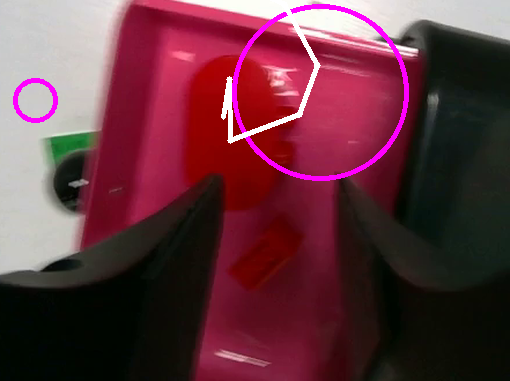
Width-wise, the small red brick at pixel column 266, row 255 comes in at 1.7 centimeters.
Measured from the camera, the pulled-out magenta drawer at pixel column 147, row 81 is 20.4 centimeters away.
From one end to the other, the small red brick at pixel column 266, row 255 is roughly 3.8 centimeters.
